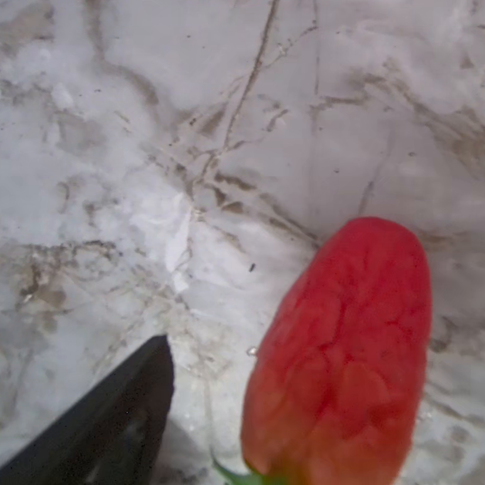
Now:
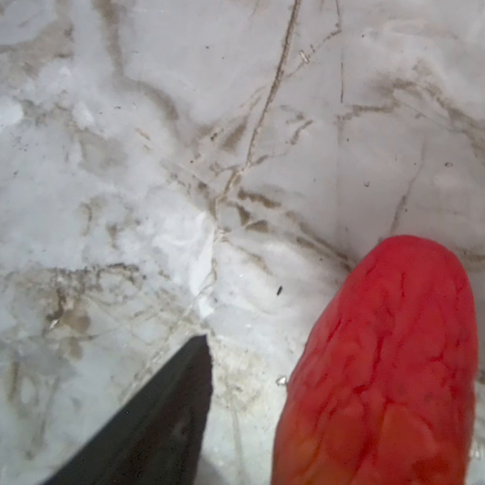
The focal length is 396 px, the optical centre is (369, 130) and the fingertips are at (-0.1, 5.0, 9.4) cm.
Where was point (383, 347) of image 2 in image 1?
[346, 312]
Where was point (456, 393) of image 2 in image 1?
[409, 352]
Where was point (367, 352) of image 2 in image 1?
[332, 315]
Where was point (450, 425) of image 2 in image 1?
[402, 377]
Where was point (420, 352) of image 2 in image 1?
[378, 317]
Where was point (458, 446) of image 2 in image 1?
[409, 395]
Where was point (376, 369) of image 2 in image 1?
[338, 330]
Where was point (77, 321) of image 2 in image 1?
[52, 295]
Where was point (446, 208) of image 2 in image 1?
[409, 194]
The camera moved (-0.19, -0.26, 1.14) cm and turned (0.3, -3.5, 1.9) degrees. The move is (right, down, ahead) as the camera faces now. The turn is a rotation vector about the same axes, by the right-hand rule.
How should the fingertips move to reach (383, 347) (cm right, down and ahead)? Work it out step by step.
In image 1: (346, 312)
Lens distortion: small
Without the rotation = (346, 312) rotated by (-0.3, 3.5, -1.9) degrees = (376, 315)
Disparity in y = 315 - 347 = -32 px
Pixels from centre = 315 - 130 = 185 px
Depth = (focal length * move down - pixels from centre * move ahead) / disparity = (396 * (-0.26) - 185 * 1.14) / (-32) = (-102.96 - 210.9) / (-32) = -313.86 / (-32) = 9.8 cm
Right of the camera: about 0.4 cm
Down from the camera: about 5.1 cm
From the fingertips = (right, down, depth) - fingertips = (0.4, 5.1, 9.8) - (-0.1, 5.0, 9.4) = (0.5, 0.1, 0.4) cm
Would the fingertips close on that exact spot? yes
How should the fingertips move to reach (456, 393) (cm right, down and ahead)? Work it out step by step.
In image 1: (409, 352)
Lens distortion: small
Without the rotation = (409, 352) rotated by (-0.3, 3.5, -1.9) degrees = (441, 355)
Disparity in y = 355 - 393 = -38 px
Pixels from centre = 355 - 130 = 225 px
Depth = (focal length * move down - pixels from centre * move ahead) / disparity = (396 * (-0.26) - 225 * 1.14) / (-38) = (-102.96 - 256.5) / (-38) = -359.46 / (-38) = 9.5 cm
Right of the camera: about 2.1 cm
Down from the camera: about 5.9 cm
From the fingertips = (right, down, depth) - fingertips = (2.1, 5.9, 9.5) - (-0.1, 5.0, 9.4) = (2.2, 0.9, 0.1) cm
Would the fingertips close on that exact spot? maybe
